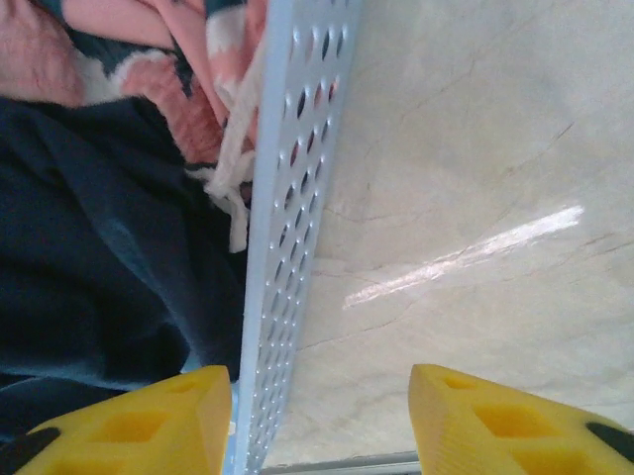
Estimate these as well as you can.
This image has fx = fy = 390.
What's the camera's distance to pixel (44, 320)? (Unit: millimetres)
Depth: 128 mm.
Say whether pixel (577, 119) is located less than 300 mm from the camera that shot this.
yep
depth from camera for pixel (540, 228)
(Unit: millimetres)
152 mm or so.
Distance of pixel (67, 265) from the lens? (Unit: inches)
About 5.2 in from the camera.
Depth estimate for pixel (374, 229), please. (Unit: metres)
I'd estimate 0.178 m.
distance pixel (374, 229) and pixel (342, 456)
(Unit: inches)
I get 6.9 in.
